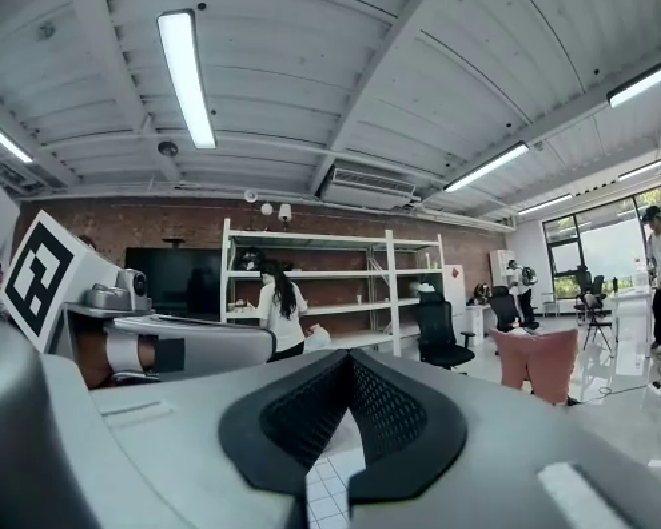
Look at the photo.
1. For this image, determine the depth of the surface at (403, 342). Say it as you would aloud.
Ten feet
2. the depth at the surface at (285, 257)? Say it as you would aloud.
Nine feet
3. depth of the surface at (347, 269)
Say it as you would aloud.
Ten feet
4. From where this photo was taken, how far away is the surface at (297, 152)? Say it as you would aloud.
Eight feet
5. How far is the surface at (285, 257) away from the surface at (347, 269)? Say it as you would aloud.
Three feet
